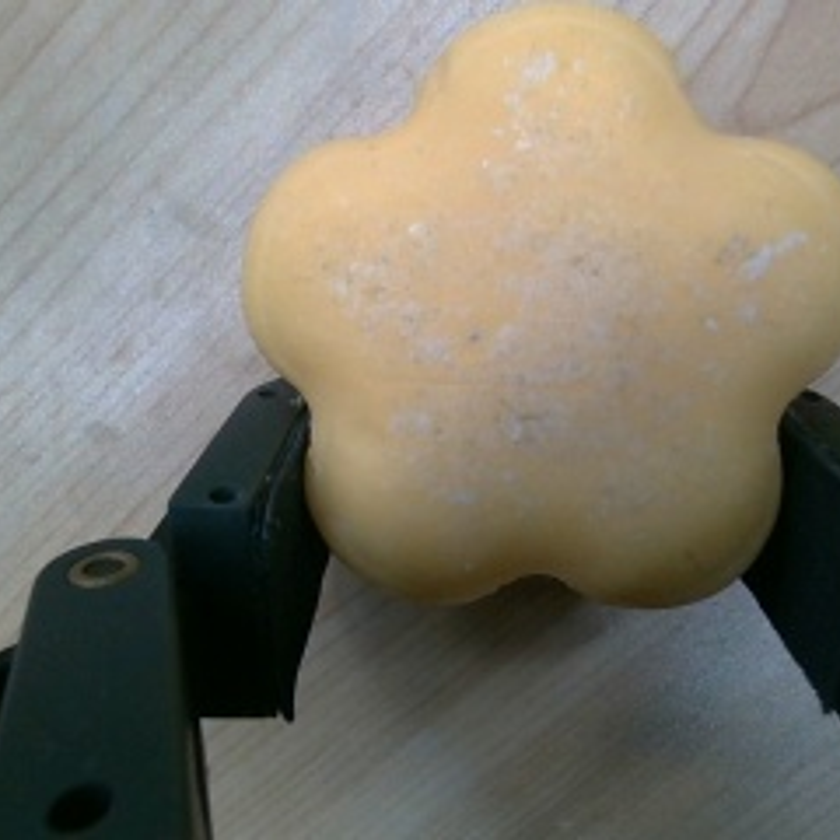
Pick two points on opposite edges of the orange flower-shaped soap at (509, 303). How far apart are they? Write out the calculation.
Physical size: about 5.4 cm
Opposite edges: (268, 199), (779, 419)
Apparent size = sqrt((779 - 268)^2 + (419 - 199)^2) = 556 px
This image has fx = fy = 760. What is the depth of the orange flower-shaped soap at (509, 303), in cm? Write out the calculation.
Distance from the camera = focal length * physical size / apparent size = 760 * 5.4 / 556 = 7.4 cm
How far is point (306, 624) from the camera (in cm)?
8.4
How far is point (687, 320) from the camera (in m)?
0.069
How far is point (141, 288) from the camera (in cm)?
10.7
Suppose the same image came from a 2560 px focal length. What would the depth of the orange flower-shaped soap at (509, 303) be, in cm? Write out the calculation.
Distance from the camera = focal length * physical size / apparent size = 2560 * 5.4 / 556 = 24.9 cm
